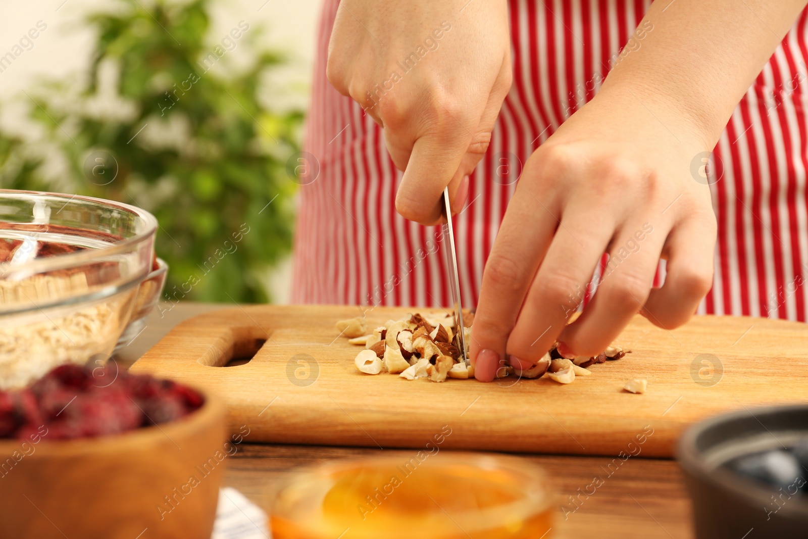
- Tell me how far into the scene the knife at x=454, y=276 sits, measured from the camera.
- 57cm
